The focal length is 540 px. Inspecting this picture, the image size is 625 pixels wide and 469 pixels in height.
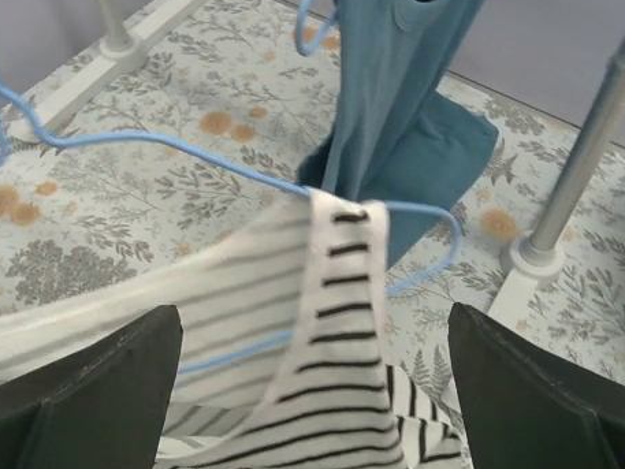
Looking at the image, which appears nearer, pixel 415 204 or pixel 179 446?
pixel 179 446

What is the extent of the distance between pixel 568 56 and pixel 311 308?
1.743 feet

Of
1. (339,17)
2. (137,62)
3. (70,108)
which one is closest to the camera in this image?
(339,17)

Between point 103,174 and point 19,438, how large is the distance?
0.608m

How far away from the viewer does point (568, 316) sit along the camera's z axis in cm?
52.7

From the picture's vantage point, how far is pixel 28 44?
729mm

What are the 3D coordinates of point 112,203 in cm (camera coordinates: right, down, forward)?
(-22.6, -3.5, 61.0)

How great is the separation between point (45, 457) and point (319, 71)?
0.697 metres

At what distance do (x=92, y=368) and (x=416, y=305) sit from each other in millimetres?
464

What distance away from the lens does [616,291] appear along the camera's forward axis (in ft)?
1.772

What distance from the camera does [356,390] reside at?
1.011ft

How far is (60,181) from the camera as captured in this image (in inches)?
24.76

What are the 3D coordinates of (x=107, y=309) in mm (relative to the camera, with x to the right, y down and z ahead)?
(-104, 38, 272)

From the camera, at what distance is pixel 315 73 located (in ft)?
2.374

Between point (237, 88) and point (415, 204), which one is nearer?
point (415, 204)

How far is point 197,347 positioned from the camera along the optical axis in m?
0.301

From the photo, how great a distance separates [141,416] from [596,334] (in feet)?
1.679

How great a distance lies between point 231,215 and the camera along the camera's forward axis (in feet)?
1.963

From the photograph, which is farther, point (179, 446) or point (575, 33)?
point (575, 33)

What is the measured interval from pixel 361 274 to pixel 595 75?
51.4 cm

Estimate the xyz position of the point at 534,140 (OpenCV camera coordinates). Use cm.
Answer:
(27.1, -11.5, 65.5)

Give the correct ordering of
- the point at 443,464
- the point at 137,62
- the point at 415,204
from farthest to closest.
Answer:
the point at 137,62
the point at 415,204
the point at 443,464

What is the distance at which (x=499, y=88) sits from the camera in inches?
28.26
